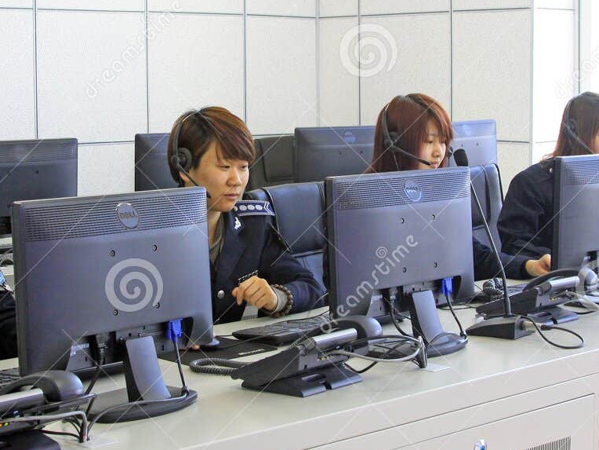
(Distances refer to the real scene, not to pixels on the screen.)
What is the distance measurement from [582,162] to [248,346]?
3.41ft

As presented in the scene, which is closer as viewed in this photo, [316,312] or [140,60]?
[316,312]

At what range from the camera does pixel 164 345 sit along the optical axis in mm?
2357

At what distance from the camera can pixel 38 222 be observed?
2134mm

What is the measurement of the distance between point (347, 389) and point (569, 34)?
168 inches

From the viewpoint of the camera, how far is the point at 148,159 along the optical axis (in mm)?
4728

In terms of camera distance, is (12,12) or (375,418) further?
(12,12)

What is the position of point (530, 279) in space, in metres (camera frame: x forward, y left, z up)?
(3.73, -0.71, -0.17)

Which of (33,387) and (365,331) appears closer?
(33,387)

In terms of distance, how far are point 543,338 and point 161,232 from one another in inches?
41.3

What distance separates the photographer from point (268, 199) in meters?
3.35

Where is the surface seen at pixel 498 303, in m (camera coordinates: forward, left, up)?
(3.14, -0.51, -0.20)

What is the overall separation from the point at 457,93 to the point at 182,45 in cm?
149

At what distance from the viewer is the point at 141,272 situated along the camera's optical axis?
2.27 m

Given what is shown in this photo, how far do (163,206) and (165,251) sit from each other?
0.09 m

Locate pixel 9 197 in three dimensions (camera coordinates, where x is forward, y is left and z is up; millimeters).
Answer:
(4037, 986, 93)

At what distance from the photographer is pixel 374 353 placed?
264 centimetres

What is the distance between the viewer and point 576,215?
3175 mm

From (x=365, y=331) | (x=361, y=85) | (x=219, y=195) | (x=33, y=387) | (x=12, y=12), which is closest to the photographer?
(x=33, y=387)

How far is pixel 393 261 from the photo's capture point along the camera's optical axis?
2690 millimetres

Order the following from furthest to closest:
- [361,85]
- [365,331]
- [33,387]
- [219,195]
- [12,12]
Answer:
[361,85] → [12,12] → [219,195] → [365,331] → [33,387]

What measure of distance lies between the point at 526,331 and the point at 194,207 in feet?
3.26

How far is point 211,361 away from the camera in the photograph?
263 centimetres
